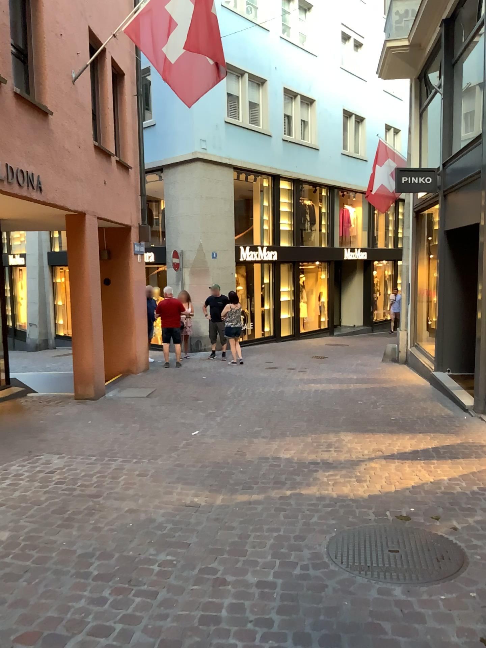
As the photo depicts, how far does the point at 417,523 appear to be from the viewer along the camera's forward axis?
3.19 m

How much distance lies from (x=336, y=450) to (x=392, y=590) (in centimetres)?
237

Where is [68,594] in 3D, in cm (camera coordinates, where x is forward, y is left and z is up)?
(243, 78, -125)

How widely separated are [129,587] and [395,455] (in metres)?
2.79

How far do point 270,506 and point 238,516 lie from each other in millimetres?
273

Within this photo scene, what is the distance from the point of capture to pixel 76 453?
4688 millimetres

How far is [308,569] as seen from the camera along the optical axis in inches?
105

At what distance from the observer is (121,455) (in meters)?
4.66

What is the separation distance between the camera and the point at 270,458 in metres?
4.64

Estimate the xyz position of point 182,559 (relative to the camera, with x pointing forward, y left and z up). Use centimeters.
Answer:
(278, 31, -125)

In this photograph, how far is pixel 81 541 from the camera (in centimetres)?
296

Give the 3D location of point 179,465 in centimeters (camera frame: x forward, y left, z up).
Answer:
(443, 51, -122)

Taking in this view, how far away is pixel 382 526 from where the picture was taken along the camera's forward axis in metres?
3.18

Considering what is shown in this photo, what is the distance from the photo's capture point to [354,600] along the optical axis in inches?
93.7

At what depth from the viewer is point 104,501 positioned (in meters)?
3.58
